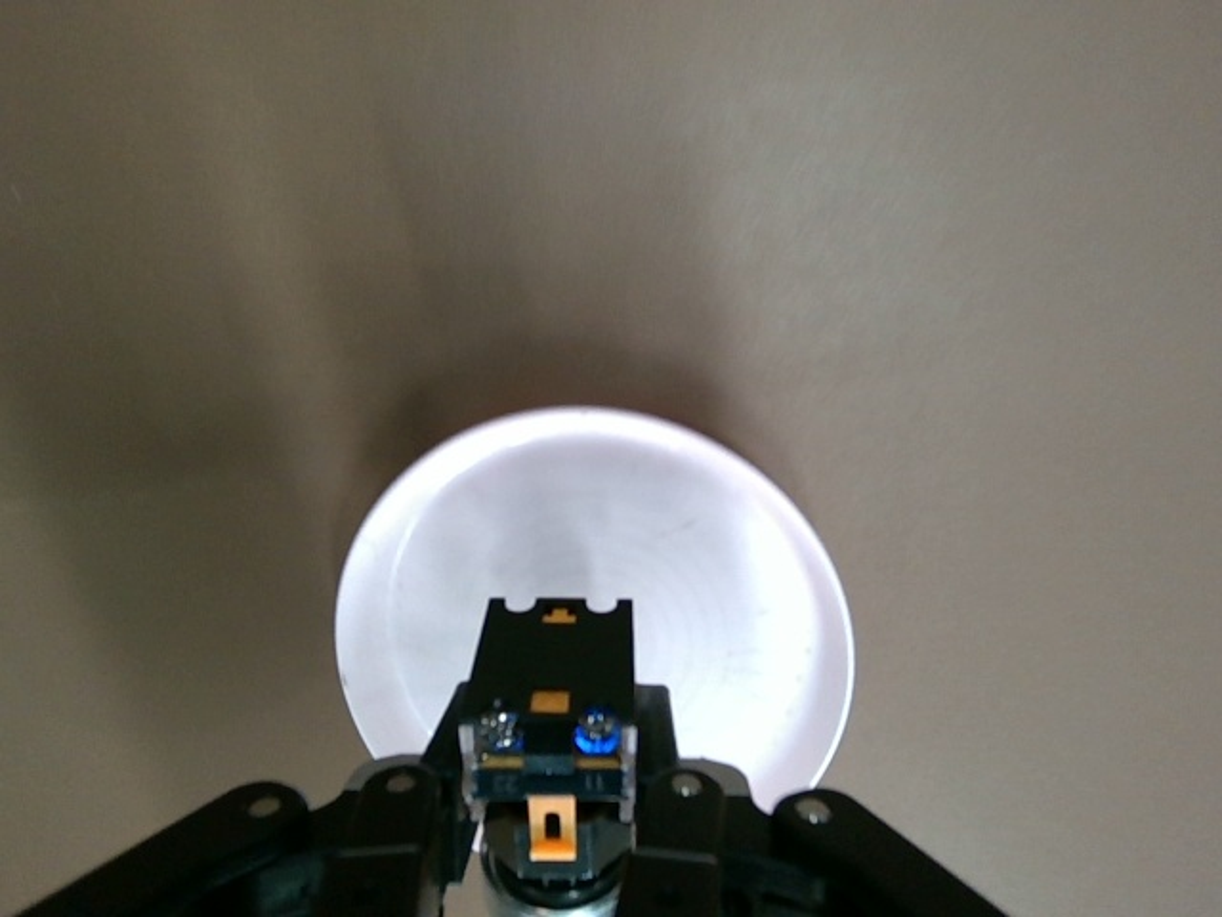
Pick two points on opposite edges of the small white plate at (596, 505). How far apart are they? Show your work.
Actual span ≈ 18.0 cm
Edges: (346, 562), (850, 631)
Apparent span = sqrt((850 - 346)^2 + (631 - 562)^2) = 509 px
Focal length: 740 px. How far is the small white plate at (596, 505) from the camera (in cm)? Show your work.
Depth = focal length * actual span / apparent span = 740 * 18.0 / 509 = 26.2 cm
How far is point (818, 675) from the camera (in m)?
0.27
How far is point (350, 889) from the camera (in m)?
0.09
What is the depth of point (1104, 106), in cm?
22.2
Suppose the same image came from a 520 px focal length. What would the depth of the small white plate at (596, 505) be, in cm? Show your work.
Depth = focal length * actual span / apparent span = 520 * 18.0 / 509 = 18.4 cm
